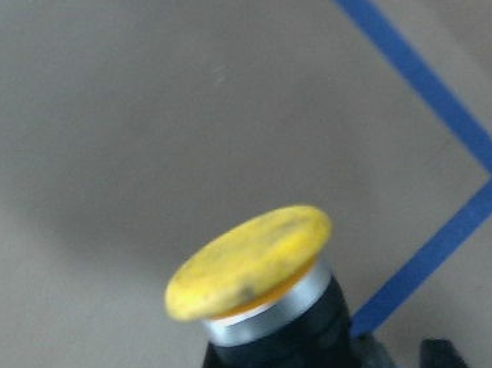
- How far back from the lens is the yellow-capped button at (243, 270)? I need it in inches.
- Close to 5.1in.
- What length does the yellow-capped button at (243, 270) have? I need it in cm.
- Maybe 4.2cm.
